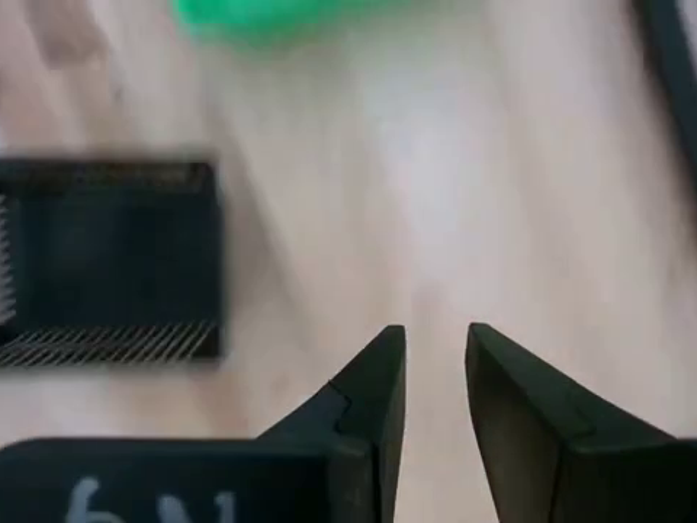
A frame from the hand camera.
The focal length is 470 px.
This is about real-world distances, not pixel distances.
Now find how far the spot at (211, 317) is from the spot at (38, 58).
~0.188 m.

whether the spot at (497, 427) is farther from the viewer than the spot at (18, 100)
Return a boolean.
False

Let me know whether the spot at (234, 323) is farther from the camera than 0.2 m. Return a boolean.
True

